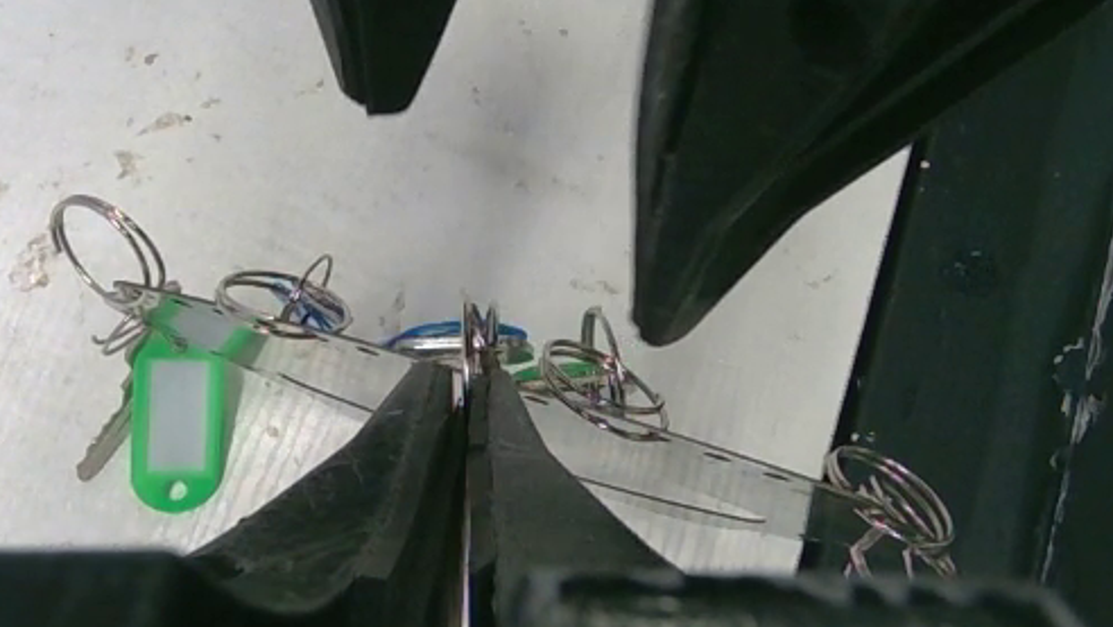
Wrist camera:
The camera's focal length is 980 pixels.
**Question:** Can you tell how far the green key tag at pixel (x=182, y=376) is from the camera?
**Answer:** around 256 millimetres

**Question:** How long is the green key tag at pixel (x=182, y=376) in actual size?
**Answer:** around 43 millimetres

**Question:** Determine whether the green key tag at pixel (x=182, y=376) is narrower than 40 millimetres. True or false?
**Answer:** true

